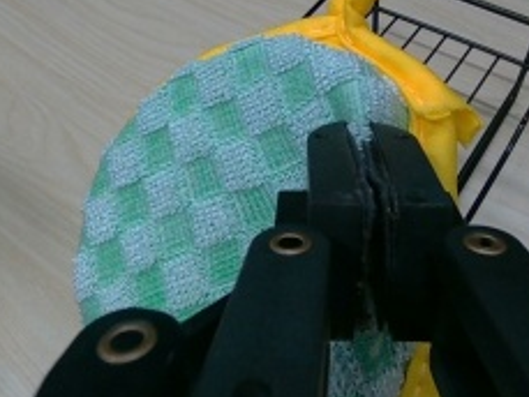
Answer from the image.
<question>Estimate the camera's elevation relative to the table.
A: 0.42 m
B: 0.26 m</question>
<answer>B</answer>
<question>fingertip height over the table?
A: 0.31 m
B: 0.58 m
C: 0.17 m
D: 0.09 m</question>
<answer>C</answer>
